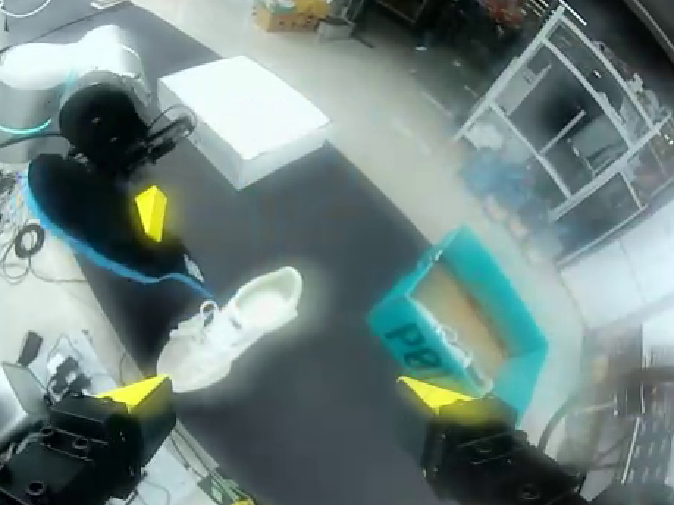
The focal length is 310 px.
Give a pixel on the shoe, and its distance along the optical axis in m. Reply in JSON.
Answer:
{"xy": [231, 326], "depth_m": 0.398}

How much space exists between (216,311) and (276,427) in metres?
0.236

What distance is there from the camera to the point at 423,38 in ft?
13.380

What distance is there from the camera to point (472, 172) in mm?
2308

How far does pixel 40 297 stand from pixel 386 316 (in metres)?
1.455

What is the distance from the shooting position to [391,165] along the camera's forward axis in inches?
86.16

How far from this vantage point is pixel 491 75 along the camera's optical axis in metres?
3.821

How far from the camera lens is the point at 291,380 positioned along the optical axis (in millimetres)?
529

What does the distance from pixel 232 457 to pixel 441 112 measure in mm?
3381

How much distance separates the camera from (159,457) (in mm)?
810

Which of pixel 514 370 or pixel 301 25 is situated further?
pixel 301 25

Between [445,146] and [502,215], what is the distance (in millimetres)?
812

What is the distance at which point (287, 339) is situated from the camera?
1.838 feet

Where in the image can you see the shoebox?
[461,326]

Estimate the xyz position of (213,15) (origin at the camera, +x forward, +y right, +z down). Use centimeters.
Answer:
(253.0, -123.7, -271.6)

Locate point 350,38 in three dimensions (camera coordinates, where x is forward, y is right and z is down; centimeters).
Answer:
(314.6, 26.7, -260.5)

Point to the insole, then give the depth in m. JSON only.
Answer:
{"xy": [93, 229], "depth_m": 0.127}

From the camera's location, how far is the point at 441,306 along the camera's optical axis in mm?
726

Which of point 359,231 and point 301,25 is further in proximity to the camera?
point 301,25

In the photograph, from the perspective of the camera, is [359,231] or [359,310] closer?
[359,310]
